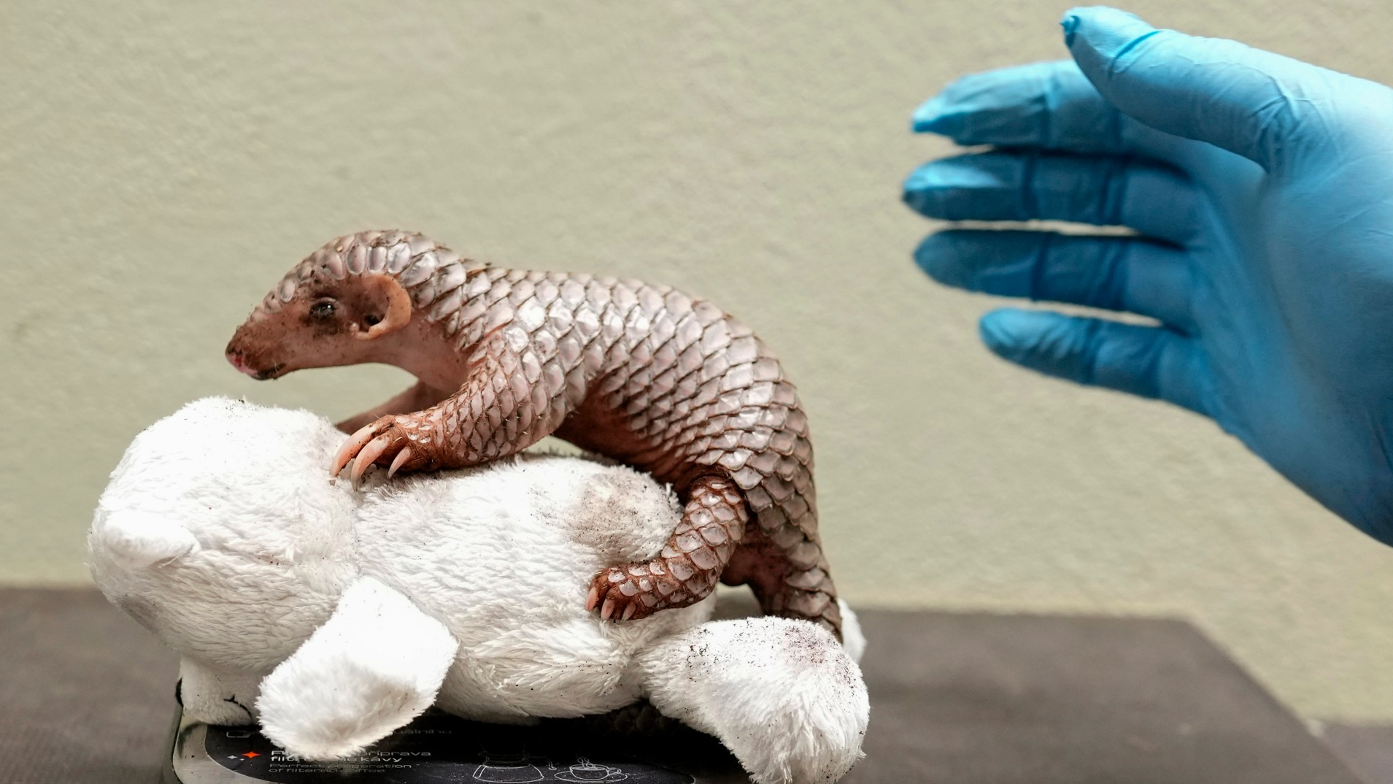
The depth of the white plush toy is 0.401 metres.
The real-world distance between the point at column 651, row 404 and the point at column 248, row 488 is approximately 0.092 metres.
Measured in 3D, the distance from the point at column 463, row 540 to the white plush toy located at column 438, row 601 is 0.015 metres.
